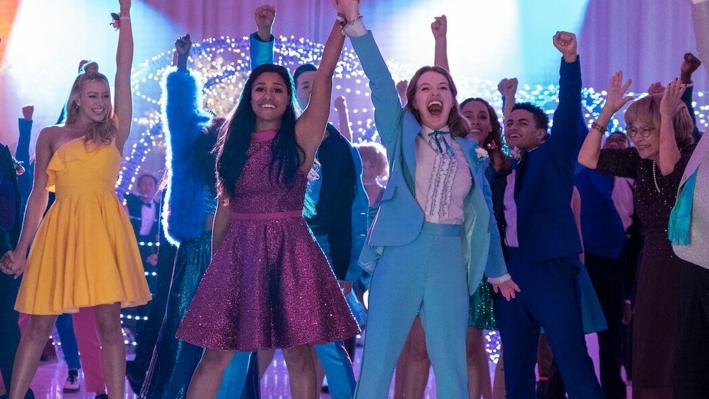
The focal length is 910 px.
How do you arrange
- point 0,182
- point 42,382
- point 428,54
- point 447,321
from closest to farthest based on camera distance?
point 447,321
point 0,182
point 42,382
point 428,54

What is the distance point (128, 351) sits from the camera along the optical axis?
7658mm

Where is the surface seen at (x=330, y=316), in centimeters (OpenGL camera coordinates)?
(-10, -46, -362)

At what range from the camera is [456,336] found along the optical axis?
11.5 feet

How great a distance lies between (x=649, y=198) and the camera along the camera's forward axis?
12.2 feet

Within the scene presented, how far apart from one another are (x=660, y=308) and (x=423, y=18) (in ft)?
20.3

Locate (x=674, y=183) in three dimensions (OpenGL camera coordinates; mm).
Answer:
(1266, 64, -3637)

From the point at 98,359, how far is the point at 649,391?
315 centimetres

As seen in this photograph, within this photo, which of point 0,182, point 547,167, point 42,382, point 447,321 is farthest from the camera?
point 42,382

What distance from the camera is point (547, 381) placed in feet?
19.2

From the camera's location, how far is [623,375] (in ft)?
25.2

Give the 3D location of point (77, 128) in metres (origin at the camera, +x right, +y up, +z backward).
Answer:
(-1.29, 0.33, -4.23)

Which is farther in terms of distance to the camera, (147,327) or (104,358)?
(147,327)

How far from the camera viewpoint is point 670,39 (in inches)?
357

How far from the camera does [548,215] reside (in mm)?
4101

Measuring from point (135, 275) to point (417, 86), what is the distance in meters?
1.54

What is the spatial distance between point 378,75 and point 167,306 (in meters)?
1.97

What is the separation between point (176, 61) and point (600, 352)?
10.5 feet

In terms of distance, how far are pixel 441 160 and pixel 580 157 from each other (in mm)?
708

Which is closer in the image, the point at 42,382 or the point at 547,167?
the point at 547,167

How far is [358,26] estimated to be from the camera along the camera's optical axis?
3.49m

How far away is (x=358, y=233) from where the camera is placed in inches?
191
